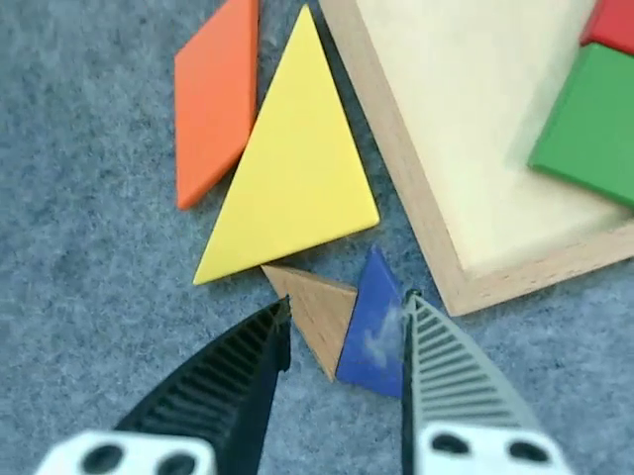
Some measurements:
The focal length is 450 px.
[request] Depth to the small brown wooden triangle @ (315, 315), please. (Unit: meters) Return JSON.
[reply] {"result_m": 0.15}
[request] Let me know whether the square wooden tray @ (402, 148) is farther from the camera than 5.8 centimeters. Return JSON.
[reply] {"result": true}
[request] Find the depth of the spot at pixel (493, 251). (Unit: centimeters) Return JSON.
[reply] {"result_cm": 14}
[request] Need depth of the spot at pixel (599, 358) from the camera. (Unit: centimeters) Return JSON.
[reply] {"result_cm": 15}
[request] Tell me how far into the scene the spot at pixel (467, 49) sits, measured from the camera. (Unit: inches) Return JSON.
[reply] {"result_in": 5}
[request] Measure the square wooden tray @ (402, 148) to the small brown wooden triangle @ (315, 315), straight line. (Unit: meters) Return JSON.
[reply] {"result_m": 0.06}
